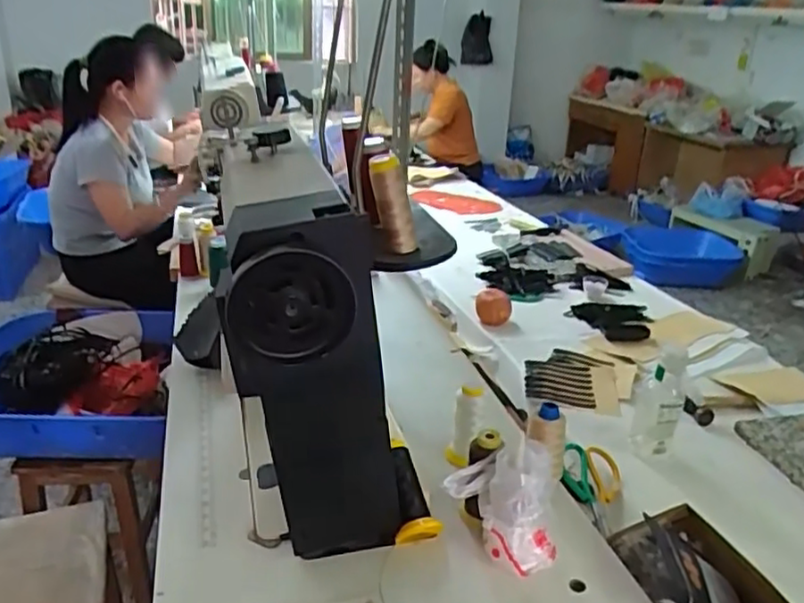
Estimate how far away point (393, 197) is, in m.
0.718
